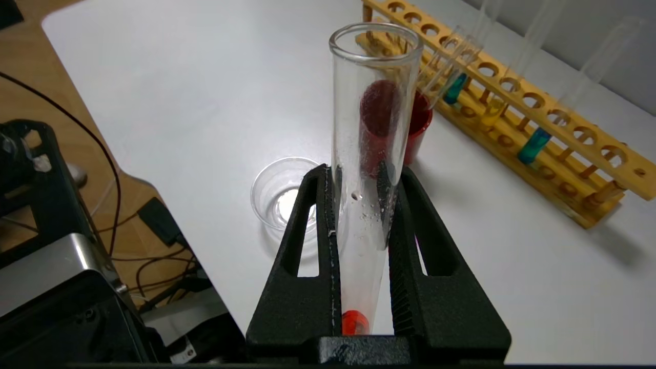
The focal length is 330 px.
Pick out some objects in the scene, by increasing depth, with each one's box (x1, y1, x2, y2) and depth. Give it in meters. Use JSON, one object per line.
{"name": "wooden test tube rack", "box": [357, 0, 656, 229], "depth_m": 0.383}
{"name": "clear plastic cup", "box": [251, 157, 319, 259], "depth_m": 0.399}
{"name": "black power adapter", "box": [137, 197, 189, 247], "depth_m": 1.147}

